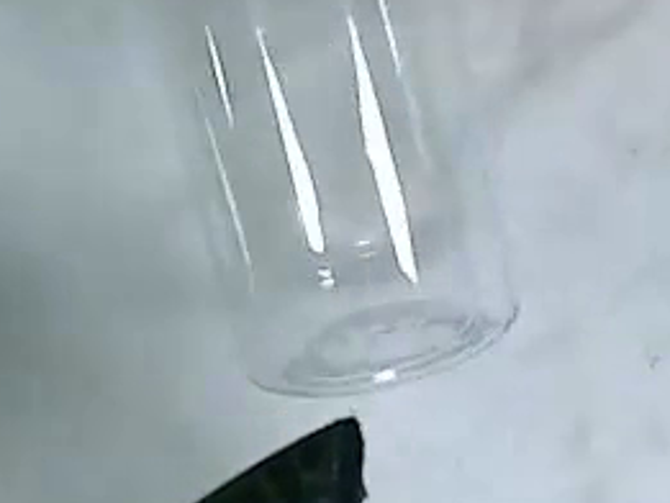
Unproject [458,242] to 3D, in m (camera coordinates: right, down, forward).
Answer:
(0.021, -0.002, 0.198)

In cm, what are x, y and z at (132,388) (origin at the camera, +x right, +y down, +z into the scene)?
(-3.6, 2.4, 20.7)

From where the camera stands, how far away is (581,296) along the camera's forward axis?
200mm

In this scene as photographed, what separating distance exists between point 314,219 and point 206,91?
28mm

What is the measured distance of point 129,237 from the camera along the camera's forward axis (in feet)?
0.657

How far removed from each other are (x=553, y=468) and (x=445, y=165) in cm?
5.9

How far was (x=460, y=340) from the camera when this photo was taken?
0.664ft

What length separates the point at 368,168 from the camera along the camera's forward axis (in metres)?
0.196

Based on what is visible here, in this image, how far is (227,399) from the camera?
20.7 cm

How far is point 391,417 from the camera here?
206 mm

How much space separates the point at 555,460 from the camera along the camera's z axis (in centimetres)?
20.7

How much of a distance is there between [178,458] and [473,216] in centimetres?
6.9

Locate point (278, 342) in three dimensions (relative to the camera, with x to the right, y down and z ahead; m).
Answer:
(-0.010, 0.016, 0.204)

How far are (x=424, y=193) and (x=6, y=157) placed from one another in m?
0.070

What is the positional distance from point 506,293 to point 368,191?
0.099 feet

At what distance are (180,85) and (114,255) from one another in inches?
1.23

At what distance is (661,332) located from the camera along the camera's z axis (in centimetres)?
20.1

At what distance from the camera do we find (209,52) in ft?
0.632
